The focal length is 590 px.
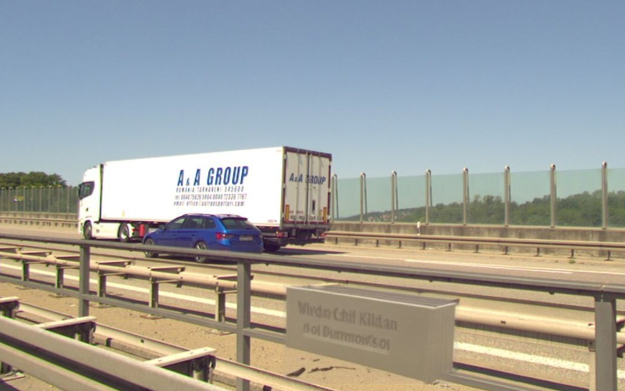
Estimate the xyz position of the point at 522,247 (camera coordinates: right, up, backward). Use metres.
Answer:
(8.21, -1.97, -22.72)

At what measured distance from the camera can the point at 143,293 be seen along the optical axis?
10542 millimetres

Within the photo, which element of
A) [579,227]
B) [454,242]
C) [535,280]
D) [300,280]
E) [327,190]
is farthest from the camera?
[454,242]

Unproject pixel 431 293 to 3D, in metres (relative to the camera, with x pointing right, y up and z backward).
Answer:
(2.28, -1.83, -11.20)

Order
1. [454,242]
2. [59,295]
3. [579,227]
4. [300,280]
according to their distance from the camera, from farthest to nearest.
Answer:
[454,242] > [579,227] > [300,280] > [59,295]

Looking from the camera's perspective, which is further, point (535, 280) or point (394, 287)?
point (535, 280)

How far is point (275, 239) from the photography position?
15.5 meters

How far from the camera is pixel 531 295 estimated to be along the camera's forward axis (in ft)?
36.4

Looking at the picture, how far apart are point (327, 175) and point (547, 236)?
9590 mm

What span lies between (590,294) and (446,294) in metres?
2.93

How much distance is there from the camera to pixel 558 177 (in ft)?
75.2

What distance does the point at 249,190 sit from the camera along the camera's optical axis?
75.5 ft

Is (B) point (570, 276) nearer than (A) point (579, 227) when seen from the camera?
Yes

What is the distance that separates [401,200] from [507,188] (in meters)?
5.81

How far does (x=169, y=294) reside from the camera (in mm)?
10559

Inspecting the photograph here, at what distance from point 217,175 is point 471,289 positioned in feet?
47.9

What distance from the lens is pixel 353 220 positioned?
21083 millimetres

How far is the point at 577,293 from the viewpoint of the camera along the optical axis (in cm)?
1145

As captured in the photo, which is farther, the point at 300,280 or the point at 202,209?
the point at 202,209

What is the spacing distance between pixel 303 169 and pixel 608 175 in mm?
11524

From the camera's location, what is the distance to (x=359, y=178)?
21.4 metres

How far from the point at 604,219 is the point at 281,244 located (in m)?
13.7

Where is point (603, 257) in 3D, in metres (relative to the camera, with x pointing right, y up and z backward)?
(10.90, -2.27, -21.50)
